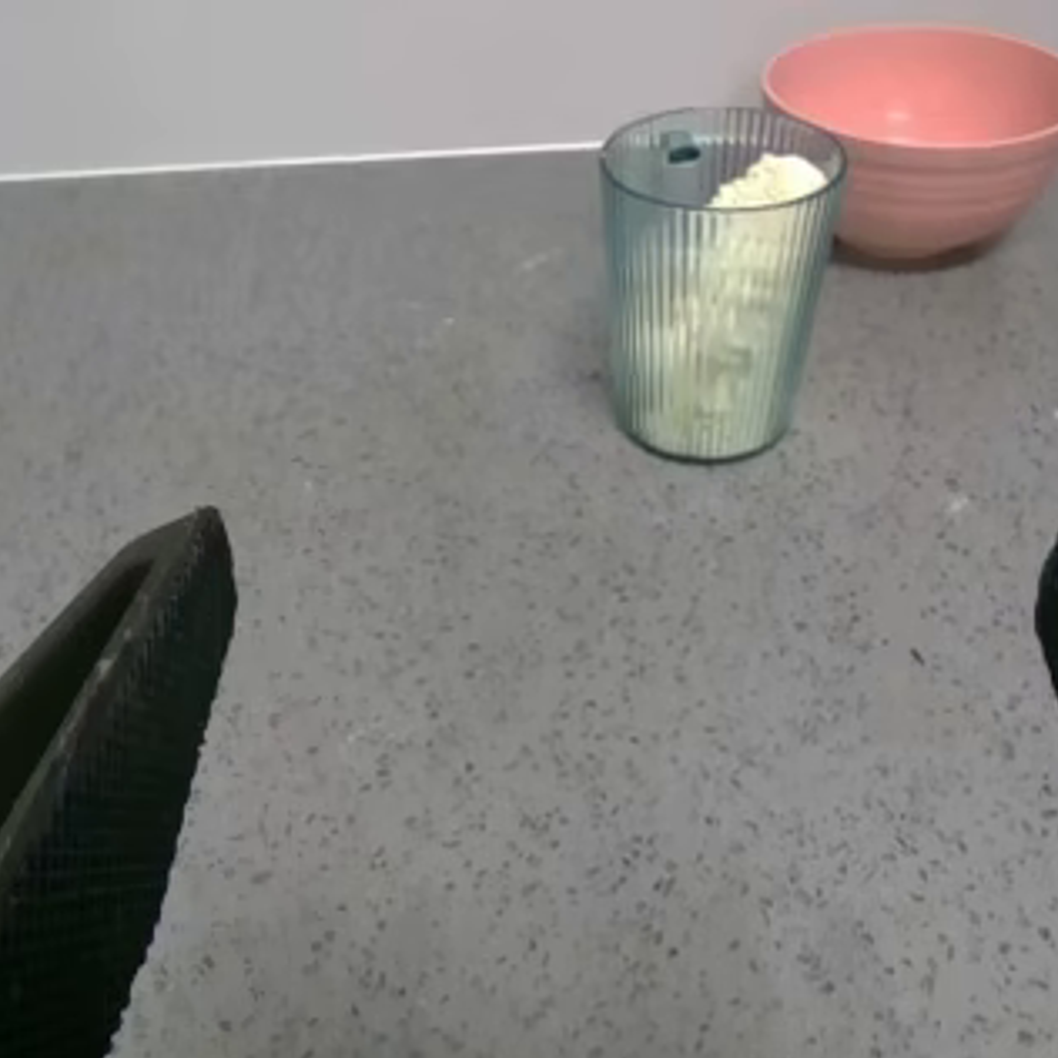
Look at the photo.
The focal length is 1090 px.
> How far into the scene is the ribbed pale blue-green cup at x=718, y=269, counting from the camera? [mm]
361 millimetres
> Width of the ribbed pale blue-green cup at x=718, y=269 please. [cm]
7 centimetres
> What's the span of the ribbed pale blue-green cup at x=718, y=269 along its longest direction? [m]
0.13 metres
